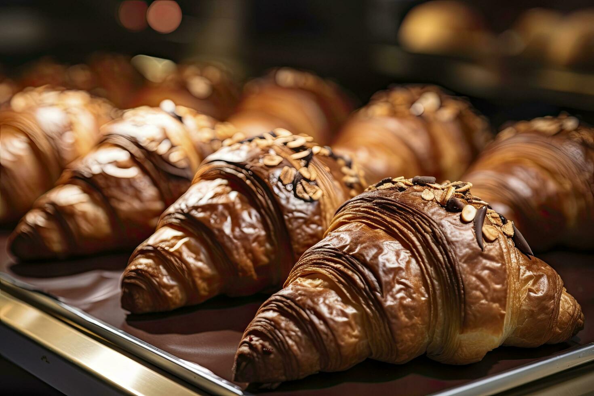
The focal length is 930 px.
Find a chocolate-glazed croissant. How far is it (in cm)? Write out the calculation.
Pixel: (407, 288)
Endpoints: (250, 323), (549, 266)
Apparent span = √((549 - 250)² + (323 - 266)²) = 304 px
Actual span ≈ 13.5 cm
Distance = focal length · actual span / apparent span = 930 · 13.5 / 304 = 41.3 cm
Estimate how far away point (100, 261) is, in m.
0.554
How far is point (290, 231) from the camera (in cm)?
48.0
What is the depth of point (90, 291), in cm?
50.5
